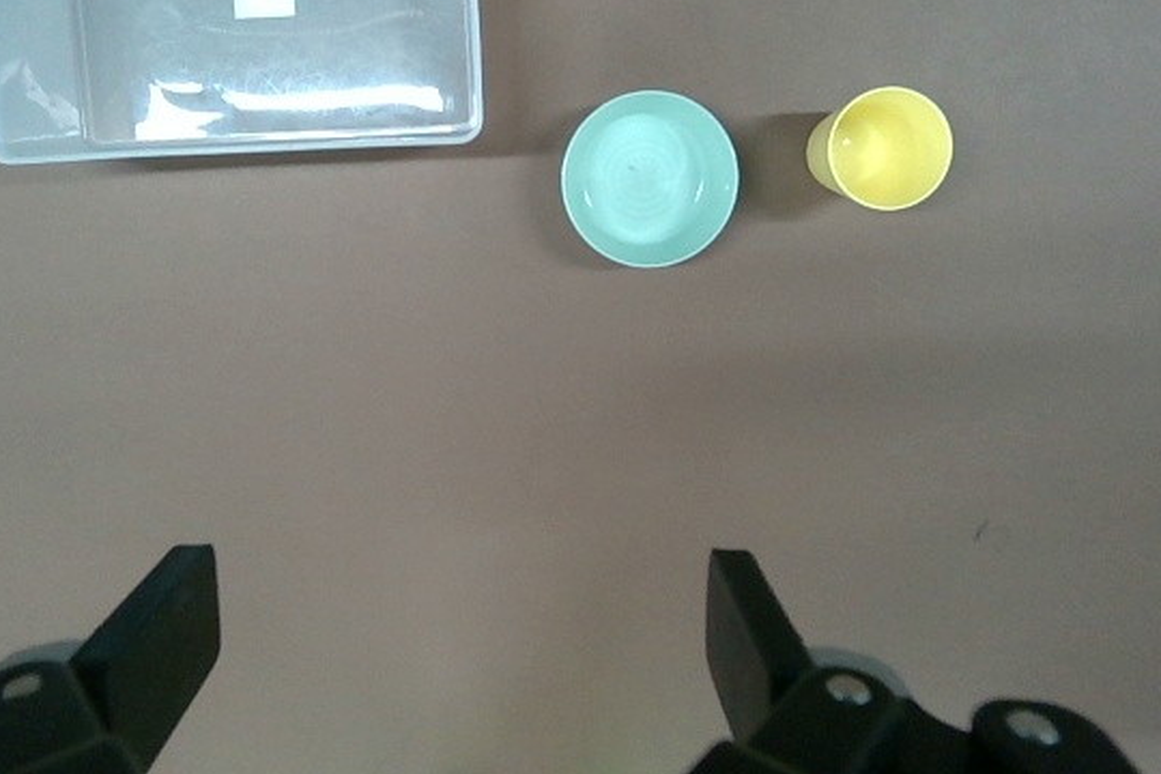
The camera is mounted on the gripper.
> camera to the mint-green bowl located at x=648, y=177 distance pls
Reply in plain English.
Maybe 60.8 cm.
> I'm curious how wide the mint-green bowl located at x=648, y=177 is. Reply in plain English.
Around 12.2 cm across.
> depth of the yellow cup located at x=878, y=151
Reply in plain English.
I'd estimate 58.9 cm.
> Report the point-to-point distance between the yellow cup located at x=878, y=151 and the mint-green bowl located at x=648, y=177. Reply in plain English.
16.3 cm or so.
